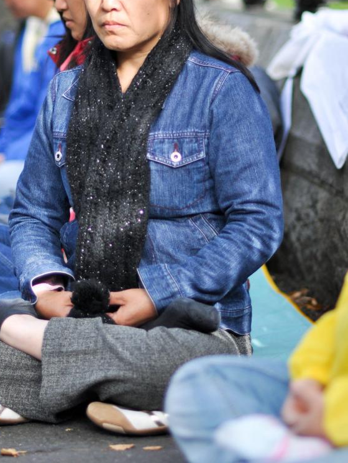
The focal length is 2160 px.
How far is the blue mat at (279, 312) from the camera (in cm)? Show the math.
Edges: (263, 267), (263, 356)
Actual size ≈ 35.7 cm
Size in pixels = 356 - 267 = 89 px
Distance from the camera = focal length * actual size / size in pixels = 2160 * 35.7 / 89 = 866.4 cm
